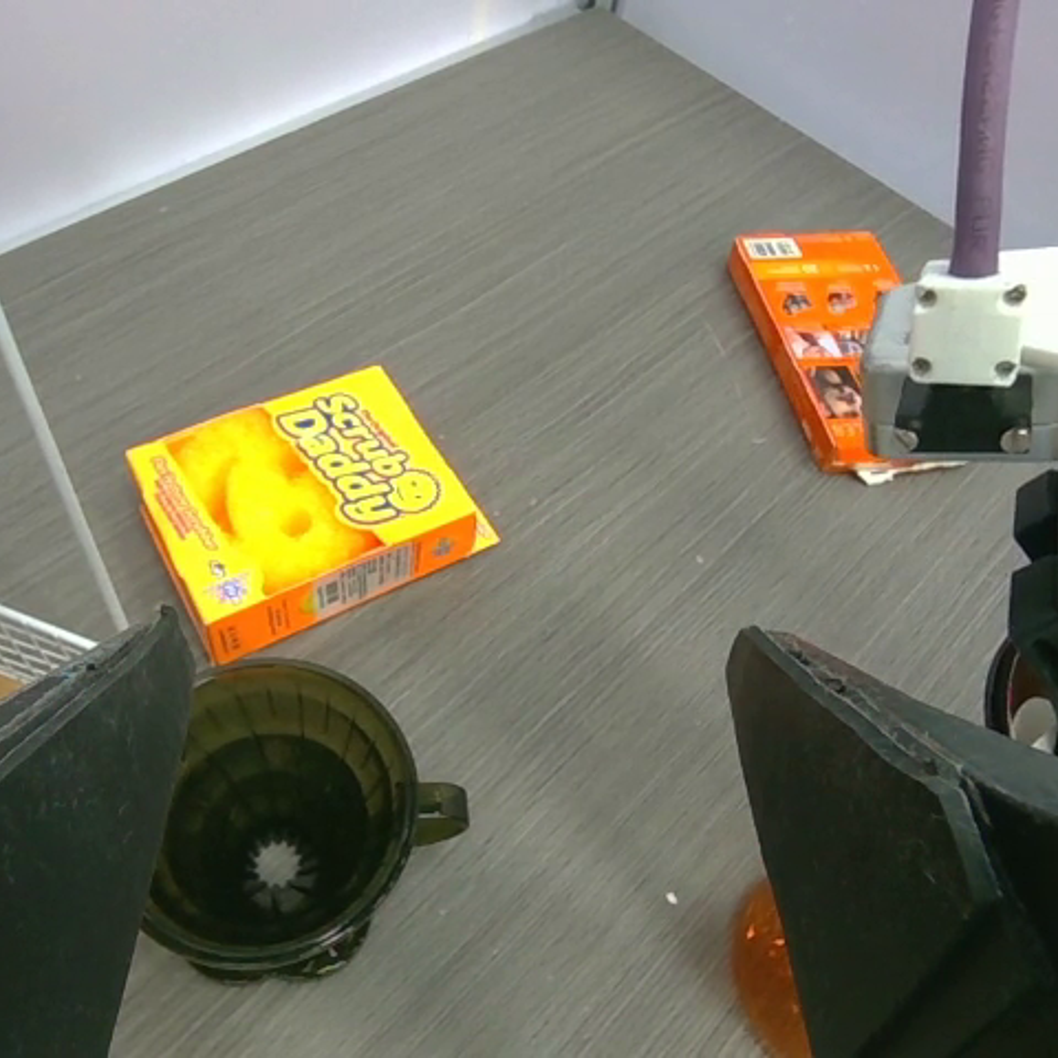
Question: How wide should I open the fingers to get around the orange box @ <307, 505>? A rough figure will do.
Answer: Best guess: 13 centimeters.

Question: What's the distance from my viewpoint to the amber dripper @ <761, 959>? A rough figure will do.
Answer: It's roughly 39 centimeters from the lens.

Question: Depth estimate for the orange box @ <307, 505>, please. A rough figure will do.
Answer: 44 centimeters or so.

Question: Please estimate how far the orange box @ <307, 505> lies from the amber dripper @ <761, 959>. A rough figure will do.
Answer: Just about 27 centimeters.

